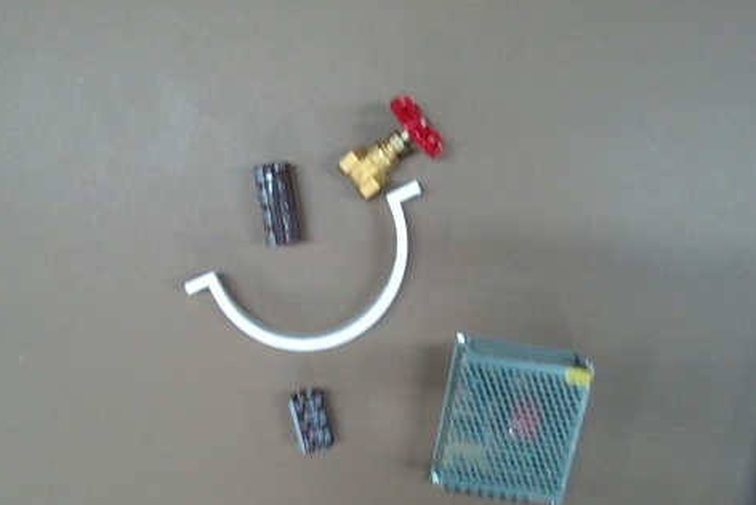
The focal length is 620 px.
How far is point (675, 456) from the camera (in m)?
0.519
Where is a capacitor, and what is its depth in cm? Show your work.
Position in the image: (277, 206)
Opposite edges: (271, 162), (283, 245)
Span in the image = √((283 - 271)² + (245 - 162)²) = 84 px
Real span ≈ 6.2 cm
Depth = focal length · real span / span in the image = 620 · 6.2 / 84 = 45.8 cm
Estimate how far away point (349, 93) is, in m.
0.475
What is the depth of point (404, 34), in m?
0.464
